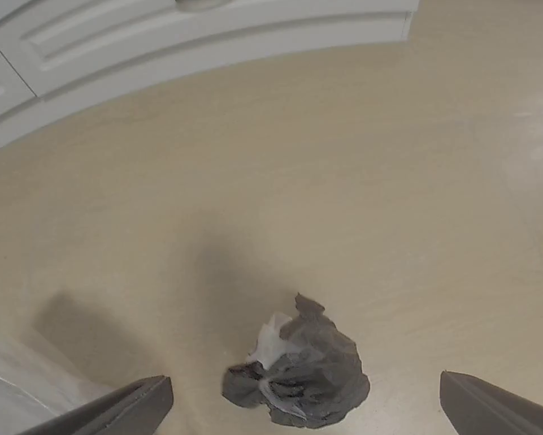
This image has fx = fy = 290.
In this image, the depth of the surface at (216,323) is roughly 0.350 m.
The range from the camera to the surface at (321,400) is 0.156 m.
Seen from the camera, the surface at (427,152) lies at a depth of 0.424 m.
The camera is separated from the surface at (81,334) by 0.365 m.
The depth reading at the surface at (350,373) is 0.165 m.
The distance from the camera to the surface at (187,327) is 0.352 m.
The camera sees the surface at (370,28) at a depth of 0.527 m.
